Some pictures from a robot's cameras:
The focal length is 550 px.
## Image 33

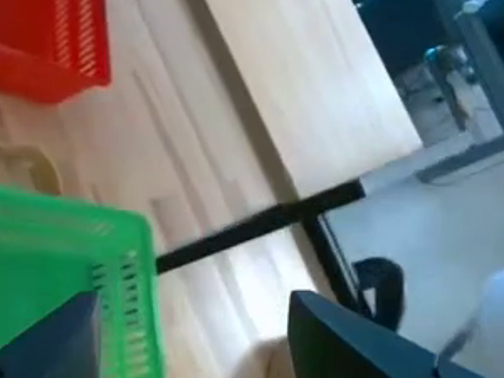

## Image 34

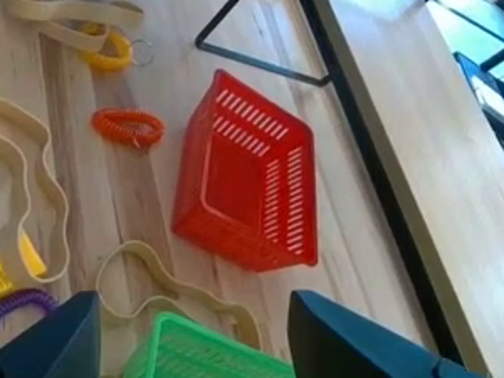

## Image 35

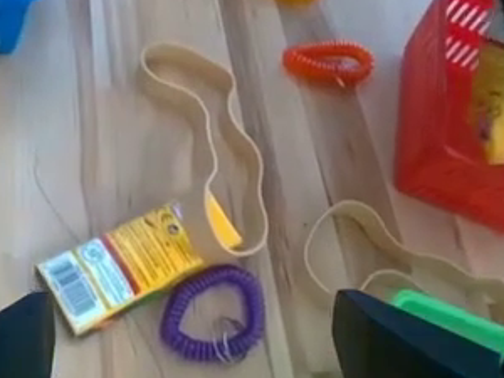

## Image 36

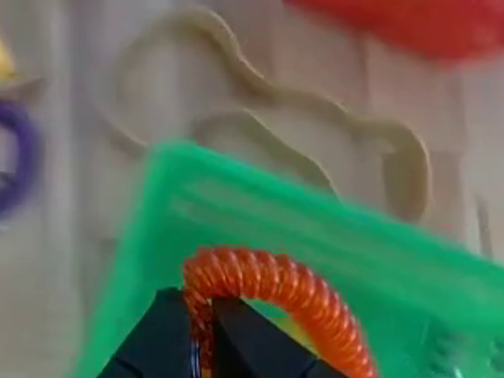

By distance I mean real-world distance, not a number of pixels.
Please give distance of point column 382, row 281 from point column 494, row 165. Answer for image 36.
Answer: 0.09 m
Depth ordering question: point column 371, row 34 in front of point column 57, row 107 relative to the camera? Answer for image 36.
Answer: nope
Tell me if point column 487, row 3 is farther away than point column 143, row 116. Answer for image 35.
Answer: yep
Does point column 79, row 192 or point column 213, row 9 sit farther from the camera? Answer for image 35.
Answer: point column 213, row 9
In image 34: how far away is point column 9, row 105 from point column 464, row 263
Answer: 0.33 m
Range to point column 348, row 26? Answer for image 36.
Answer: 0.26 m
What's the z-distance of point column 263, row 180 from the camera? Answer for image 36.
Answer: 0.17 m
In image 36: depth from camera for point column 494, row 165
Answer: 0.27 m
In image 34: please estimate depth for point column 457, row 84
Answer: 0.56 m
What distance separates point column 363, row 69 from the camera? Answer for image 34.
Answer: 0.44 m
